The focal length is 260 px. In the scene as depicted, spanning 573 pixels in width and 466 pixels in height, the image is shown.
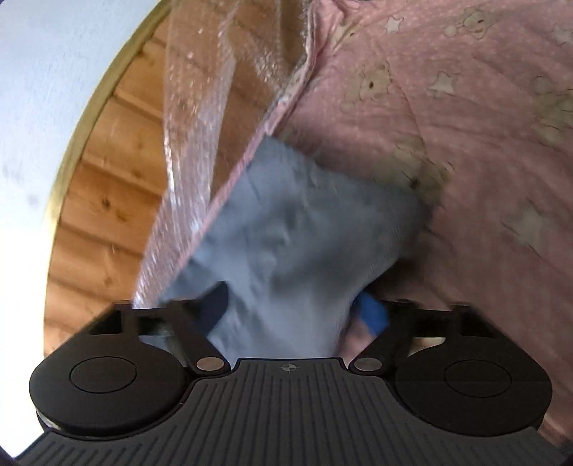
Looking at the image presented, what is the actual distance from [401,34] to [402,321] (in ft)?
0.856

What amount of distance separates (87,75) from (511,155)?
16.40 inches

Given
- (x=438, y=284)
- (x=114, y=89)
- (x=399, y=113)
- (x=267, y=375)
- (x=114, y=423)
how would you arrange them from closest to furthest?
(x=114, y=423) → (x=267, y=375) → (x=438, y=284) → (x=399, y=113) → (x=114, y=89)

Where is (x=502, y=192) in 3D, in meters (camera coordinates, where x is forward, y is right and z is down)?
(0.105, 0.107, -0.020)

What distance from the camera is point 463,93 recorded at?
0.444 ft

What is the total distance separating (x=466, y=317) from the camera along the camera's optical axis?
76 mm

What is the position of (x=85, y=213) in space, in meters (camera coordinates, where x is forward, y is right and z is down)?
(0.281, -0.271, -0.025)

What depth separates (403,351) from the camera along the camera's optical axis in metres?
0.067

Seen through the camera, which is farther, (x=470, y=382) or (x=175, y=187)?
(x=175, y=187)

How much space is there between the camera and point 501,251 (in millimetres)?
99

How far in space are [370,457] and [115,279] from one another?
407 millimetres

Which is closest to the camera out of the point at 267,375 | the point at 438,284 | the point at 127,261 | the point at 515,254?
the point at 267,375

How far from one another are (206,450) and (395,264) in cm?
11.9

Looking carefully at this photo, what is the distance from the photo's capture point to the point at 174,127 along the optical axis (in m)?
0.287

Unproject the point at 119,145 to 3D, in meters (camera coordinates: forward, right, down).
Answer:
(0.275, -0.213, -0.108)

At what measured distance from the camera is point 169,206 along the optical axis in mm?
322

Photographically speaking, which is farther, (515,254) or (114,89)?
(114,89)

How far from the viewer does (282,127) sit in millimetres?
296

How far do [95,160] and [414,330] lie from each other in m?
0.363

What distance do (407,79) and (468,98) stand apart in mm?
62

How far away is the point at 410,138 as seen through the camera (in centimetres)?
16.1

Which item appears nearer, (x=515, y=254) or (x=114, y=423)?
(x=114, y=423)

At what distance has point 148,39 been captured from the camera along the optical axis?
0.770 ft
